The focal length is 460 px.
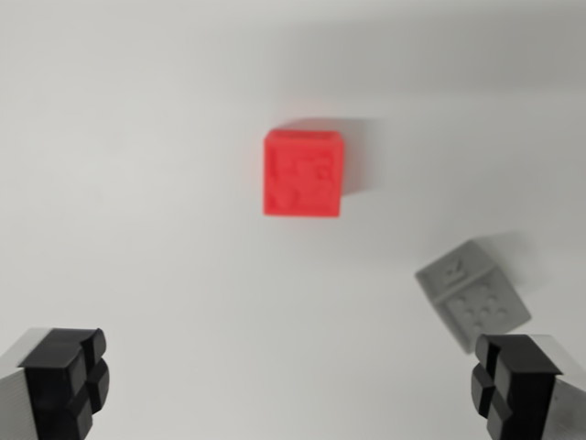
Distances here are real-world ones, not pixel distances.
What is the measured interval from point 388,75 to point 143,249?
0.241 m

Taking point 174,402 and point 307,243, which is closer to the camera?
point 307,243

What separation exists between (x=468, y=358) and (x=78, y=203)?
0.357 meters

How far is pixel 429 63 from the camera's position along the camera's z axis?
343mm

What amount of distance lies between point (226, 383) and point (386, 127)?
26.6 cm

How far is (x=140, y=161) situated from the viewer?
36.7 centimetres

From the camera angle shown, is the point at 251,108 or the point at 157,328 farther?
the point at 157,328

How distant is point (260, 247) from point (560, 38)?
27.4 cm

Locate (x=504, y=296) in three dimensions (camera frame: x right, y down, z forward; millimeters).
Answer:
(150, 55, 344)

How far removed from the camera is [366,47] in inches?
13.40

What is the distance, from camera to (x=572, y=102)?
1.143 ft

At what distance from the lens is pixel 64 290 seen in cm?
40.1

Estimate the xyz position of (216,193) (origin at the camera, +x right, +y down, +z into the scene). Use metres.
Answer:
(-0.068, -0.022, 0.374)

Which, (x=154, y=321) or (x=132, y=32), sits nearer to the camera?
(x=132, y=32)

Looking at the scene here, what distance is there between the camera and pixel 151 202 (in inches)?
14.82

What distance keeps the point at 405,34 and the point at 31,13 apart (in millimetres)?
271

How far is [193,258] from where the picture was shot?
39.0 centimetres

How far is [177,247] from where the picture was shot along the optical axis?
0.387m

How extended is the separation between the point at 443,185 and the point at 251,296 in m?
0.184

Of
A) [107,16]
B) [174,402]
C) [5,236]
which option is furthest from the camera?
[174,402]

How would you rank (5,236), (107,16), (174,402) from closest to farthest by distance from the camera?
(107,16) < (5,236) < (174,402)

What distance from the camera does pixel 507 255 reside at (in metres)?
0.384

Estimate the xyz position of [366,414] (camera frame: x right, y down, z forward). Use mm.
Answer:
(61, 179, 431)
